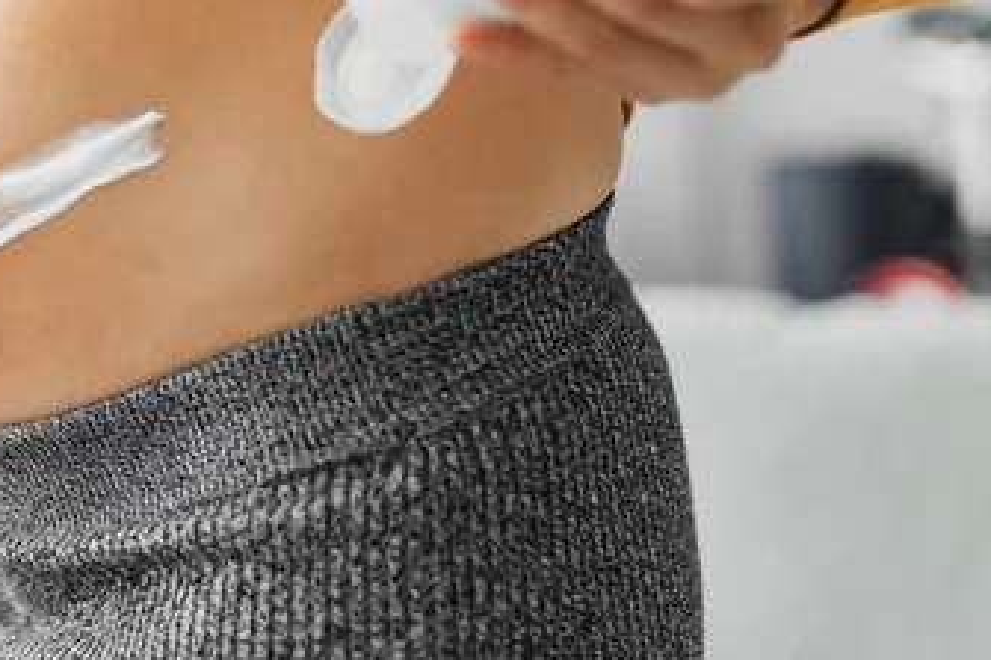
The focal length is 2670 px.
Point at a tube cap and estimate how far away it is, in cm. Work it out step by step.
Pixel: (374, 81)
Opposite edges: (318, 63), (433, 99)
Span in the image = sqrt((433 - 318)^2 + (99 - 63)^2) = 121 px
True span: about 3.9 cm
Depth = focal length * true span / span in the image = 2670 * 3.9 / 121 = 86.1 cm
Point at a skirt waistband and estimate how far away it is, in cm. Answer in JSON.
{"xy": [294, 395], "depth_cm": 95.4}
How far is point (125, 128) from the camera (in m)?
1.001
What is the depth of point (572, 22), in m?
0.786
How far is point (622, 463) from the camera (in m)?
0.966
